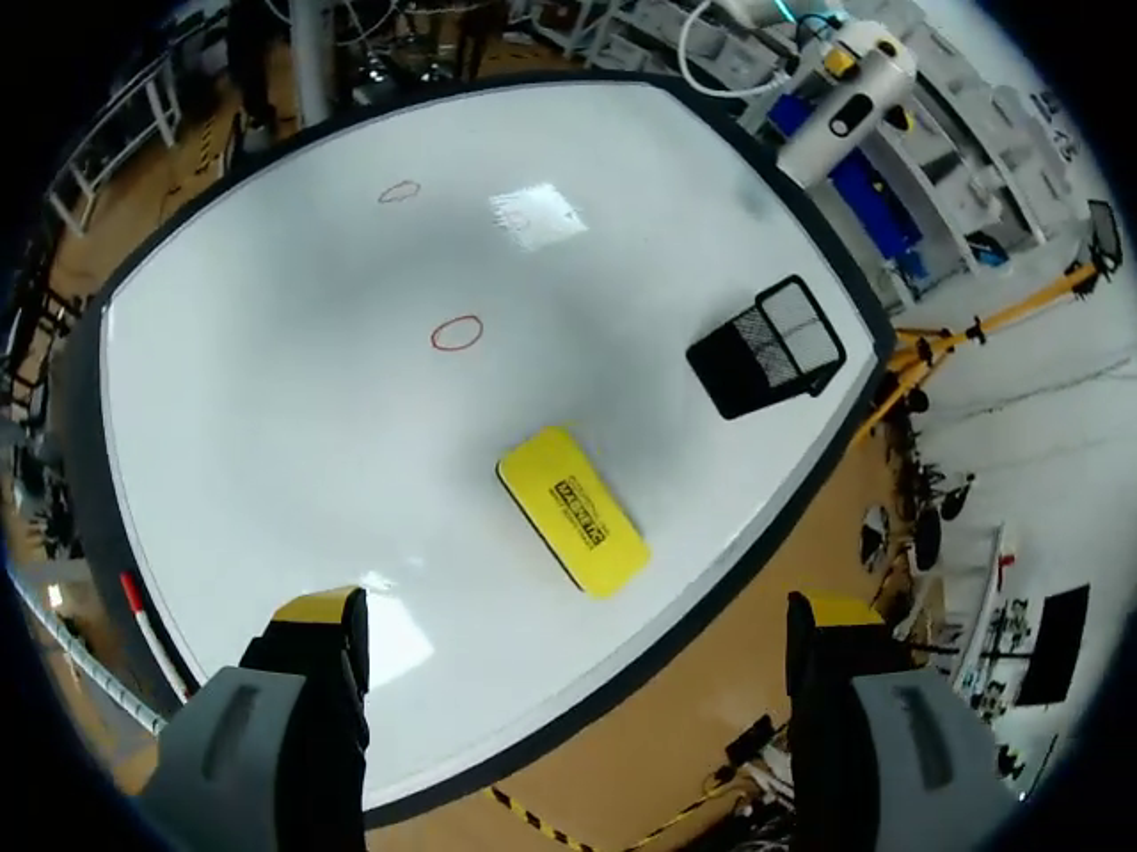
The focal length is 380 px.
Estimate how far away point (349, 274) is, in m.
0.23
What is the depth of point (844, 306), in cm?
42.5
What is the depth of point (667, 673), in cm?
102.8
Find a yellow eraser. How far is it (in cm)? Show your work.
Location: (562, 496)
Edge pixels: (526, 442), (623, 585)
Size in the image = sqrt((623 - 526)^2 + (585 - 442)^2) = 173 px
Real size ≈ 10.9 cm
Depth = focal length * real size / size in the image = 380 * 10.9 / 173 = 23.9 cm
